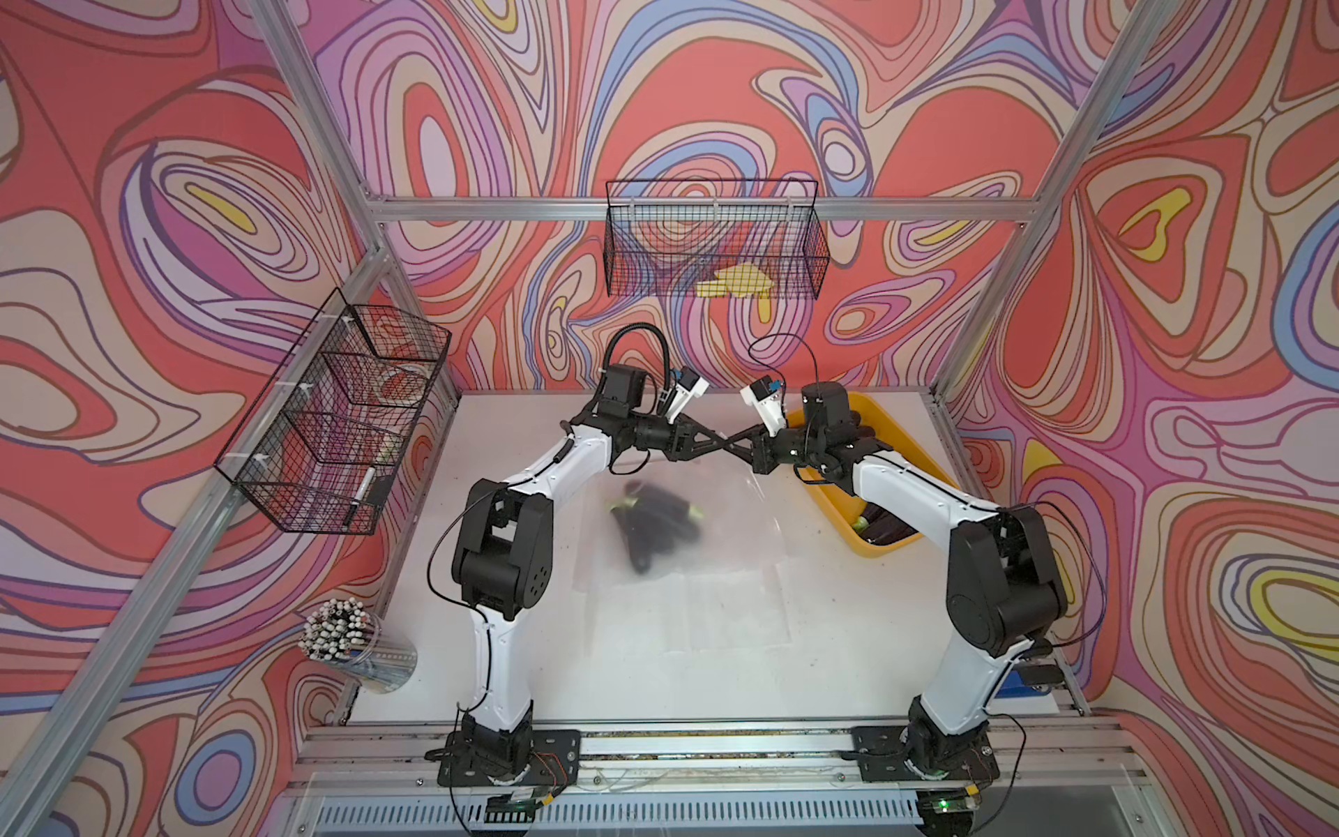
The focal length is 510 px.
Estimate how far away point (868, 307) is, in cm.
109.8
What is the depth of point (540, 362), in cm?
119.8
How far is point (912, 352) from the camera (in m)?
1.195
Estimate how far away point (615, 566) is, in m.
0.934
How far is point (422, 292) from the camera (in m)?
1.046
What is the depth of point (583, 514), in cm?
101.6
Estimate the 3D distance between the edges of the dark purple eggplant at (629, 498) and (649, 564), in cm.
12.7
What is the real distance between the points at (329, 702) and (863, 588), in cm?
91.2
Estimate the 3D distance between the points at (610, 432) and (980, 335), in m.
0.876
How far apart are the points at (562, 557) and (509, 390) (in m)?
0.497
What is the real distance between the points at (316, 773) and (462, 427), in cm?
69.9
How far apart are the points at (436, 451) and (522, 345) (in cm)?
31.2
